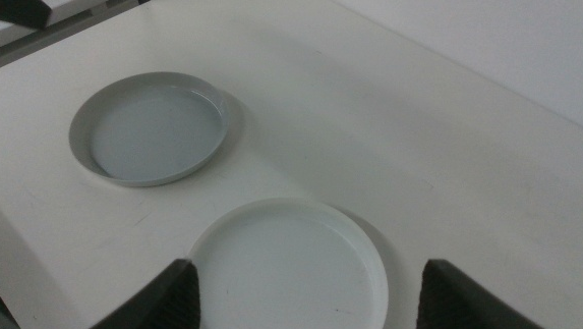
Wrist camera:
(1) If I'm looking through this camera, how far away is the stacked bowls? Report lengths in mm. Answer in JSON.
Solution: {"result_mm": null}
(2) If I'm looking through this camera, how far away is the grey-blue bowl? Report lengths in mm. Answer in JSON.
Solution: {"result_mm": 573}
